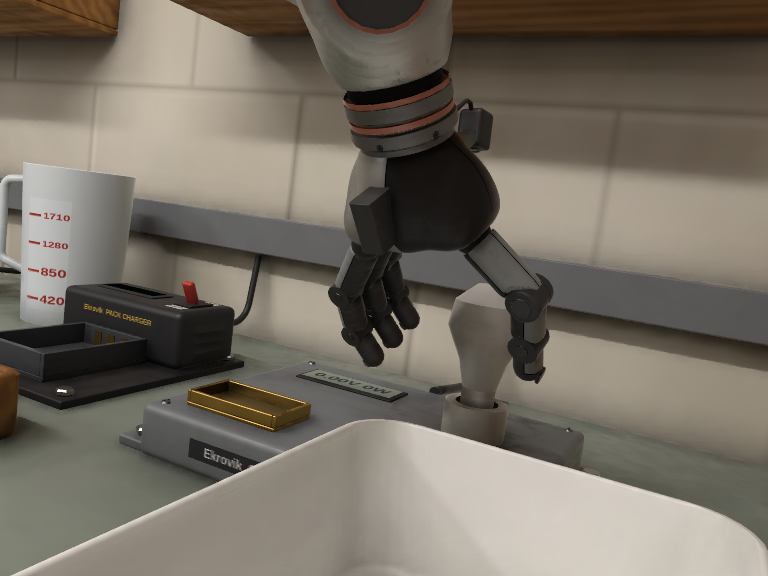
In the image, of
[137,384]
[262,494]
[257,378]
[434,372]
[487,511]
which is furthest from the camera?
[434,372]

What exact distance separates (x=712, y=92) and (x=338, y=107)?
0.44m

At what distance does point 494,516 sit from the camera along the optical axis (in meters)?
0.34

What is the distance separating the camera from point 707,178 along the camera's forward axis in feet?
2.21

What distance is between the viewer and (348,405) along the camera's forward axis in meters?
0.54

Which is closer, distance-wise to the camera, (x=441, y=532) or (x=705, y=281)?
(x=441, y=532)

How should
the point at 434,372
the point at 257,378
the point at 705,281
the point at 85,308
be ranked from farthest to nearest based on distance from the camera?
the point at 434,372, the point at 85,308, the point at 705,281, the point at 257,378

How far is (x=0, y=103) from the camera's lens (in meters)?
1.18

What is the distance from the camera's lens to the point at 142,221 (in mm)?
995

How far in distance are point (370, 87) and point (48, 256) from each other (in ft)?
2.13

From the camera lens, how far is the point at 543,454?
483mm

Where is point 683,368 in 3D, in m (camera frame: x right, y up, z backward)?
(0.313, -0.084, -0.693)

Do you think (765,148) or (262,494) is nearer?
(262,494)

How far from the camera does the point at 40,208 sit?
2.687 ft

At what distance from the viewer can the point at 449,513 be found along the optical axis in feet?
1.16

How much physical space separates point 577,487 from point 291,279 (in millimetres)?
636

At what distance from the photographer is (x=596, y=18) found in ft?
2.15

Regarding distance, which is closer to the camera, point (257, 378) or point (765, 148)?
point (257, 378)

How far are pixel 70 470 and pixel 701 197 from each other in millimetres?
622

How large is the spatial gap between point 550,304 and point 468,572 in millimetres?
422

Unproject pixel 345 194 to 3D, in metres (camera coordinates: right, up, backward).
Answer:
(-0.050, 0.122, -0.868)

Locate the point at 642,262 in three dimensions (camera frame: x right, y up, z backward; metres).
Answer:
(0.276, 0.027, -0.707)

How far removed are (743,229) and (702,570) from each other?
0.46 meters
